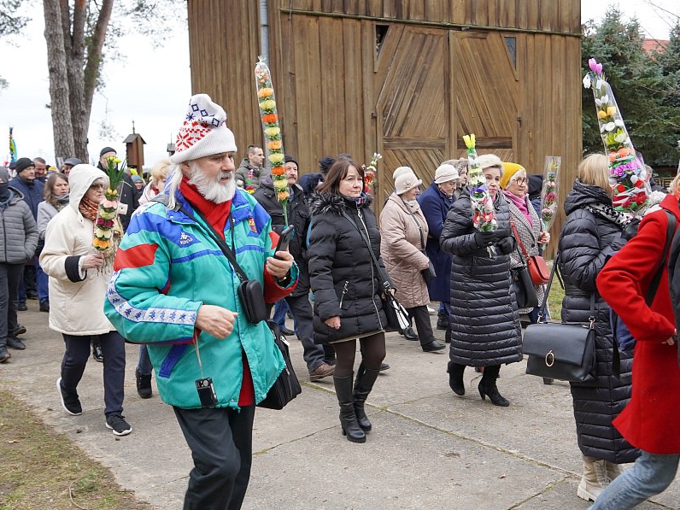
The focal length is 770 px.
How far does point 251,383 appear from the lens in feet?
10.4

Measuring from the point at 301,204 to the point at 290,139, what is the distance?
4476mm

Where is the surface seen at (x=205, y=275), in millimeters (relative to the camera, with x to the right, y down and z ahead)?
(-532, 82, 3104)

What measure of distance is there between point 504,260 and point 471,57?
8.70 meters

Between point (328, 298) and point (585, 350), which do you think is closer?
point (585, 350)

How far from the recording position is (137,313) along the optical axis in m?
2.97

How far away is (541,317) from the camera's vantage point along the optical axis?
6.42 m

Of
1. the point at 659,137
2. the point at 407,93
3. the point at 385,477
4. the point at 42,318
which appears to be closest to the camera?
the point at 385,477

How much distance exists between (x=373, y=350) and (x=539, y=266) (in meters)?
2.40

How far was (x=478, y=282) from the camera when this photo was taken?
5881mm

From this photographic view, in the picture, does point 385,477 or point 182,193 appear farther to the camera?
point 385,477

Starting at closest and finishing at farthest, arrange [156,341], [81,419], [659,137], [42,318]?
[156,341], [81,419], [42,318], [659,137]

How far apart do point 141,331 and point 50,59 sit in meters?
16.4

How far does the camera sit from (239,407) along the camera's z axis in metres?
3.20

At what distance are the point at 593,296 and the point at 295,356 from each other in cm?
445

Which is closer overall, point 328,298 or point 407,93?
point 328,298

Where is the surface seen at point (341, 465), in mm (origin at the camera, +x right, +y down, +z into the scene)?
(10, 1300, 4750)

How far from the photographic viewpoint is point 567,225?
4066mm

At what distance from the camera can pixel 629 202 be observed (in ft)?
12.8

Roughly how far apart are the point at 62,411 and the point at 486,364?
11.1ft

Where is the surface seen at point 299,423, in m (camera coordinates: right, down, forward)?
(-0.29, 1.23, 5.63)

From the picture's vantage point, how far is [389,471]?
4608 millimetres

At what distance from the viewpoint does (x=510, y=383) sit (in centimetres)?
651
